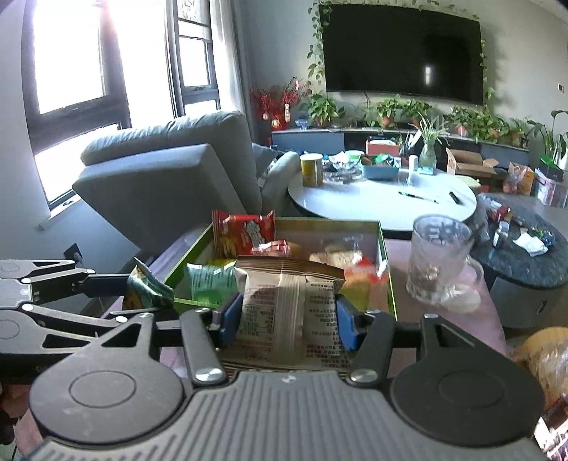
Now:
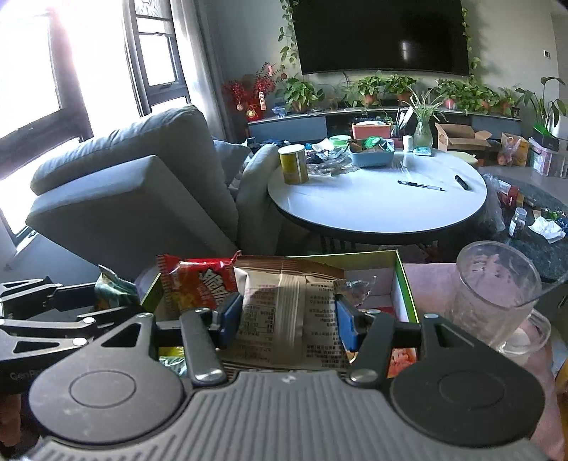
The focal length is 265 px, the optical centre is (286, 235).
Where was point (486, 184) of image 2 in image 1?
[477, 201]
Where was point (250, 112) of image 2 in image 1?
[275, 122]
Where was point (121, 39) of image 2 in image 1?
[163, 39]
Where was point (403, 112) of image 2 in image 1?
[412, 135]
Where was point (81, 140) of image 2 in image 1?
[120, 126]
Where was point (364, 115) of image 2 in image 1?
[380, 135]
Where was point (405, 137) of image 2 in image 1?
[411, 157]
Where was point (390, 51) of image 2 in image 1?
[409, 76]
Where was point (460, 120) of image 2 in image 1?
[470, 147]
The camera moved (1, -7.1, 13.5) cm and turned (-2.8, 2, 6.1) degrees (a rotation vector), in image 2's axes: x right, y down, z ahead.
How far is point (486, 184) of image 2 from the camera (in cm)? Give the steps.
Match in image 1: (477, 201)
Lens distortion: too large to triangulate
Depth ≈ 67.3 cm
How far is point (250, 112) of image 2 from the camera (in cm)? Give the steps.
Match in image 1: (275, 122)
Lens distortion: too large to triangulate
Depth ≈ 210.6 cm
